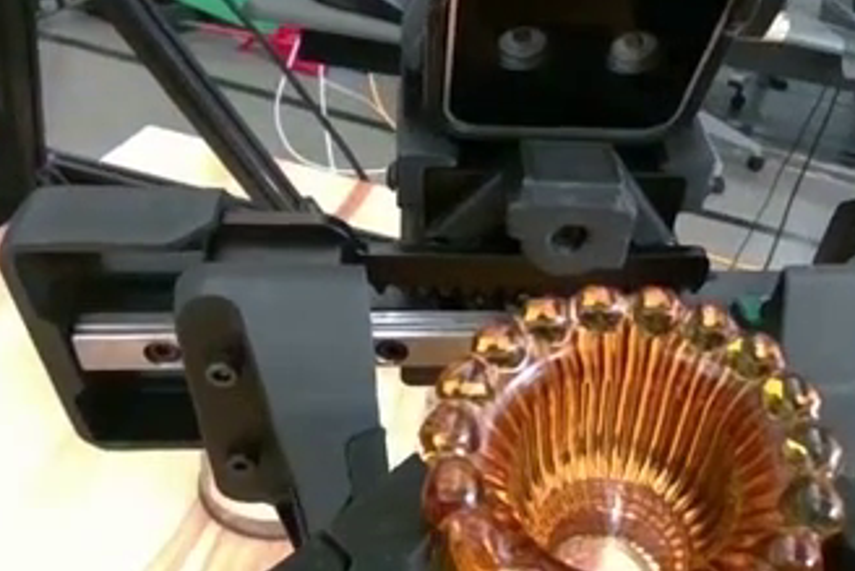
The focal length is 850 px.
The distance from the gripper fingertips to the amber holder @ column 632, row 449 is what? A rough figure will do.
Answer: About 2 centimetres.
